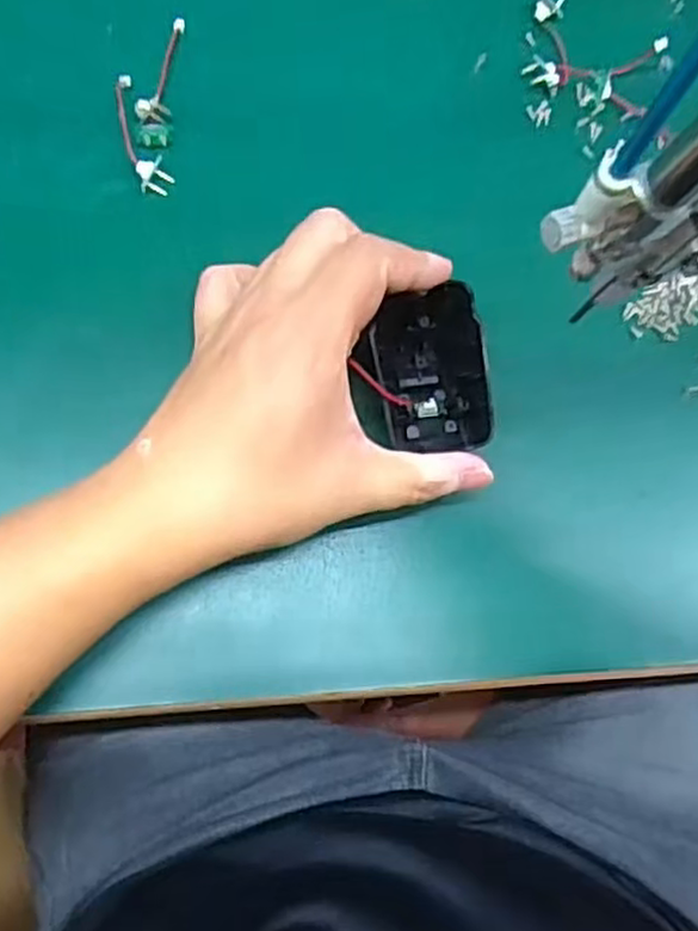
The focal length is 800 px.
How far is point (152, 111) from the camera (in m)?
0.35
